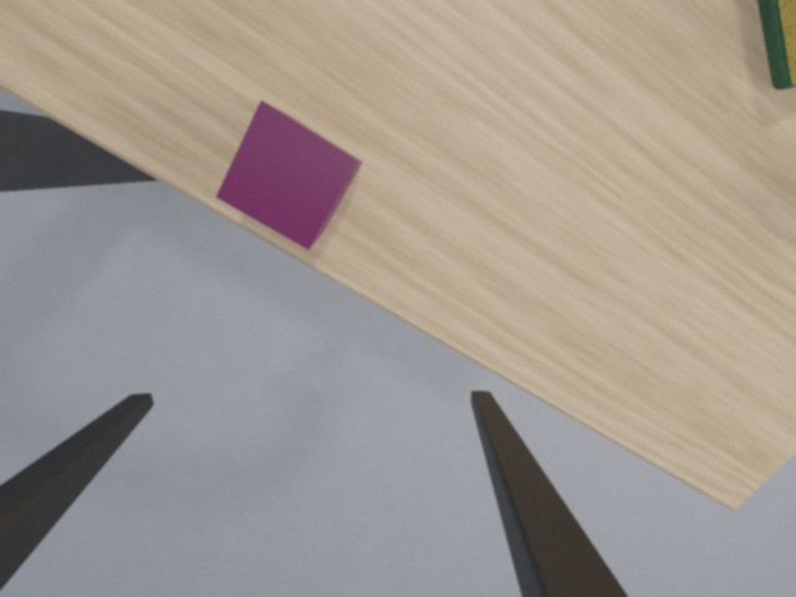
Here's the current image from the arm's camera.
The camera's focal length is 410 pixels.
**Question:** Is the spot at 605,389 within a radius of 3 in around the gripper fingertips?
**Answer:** no

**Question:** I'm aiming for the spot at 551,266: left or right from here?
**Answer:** The spot at 551,266? right.

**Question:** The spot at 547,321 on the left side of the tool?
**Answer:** no

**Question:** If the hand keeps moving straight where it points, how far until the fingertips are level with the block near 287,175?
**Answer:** About 2.7 cm, forward only.

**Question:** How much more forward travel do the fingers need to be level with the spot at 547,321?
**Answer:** 5.7 cm or so.

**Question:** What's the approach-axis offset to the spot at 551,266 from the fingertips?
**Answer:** 5.8 cm more.

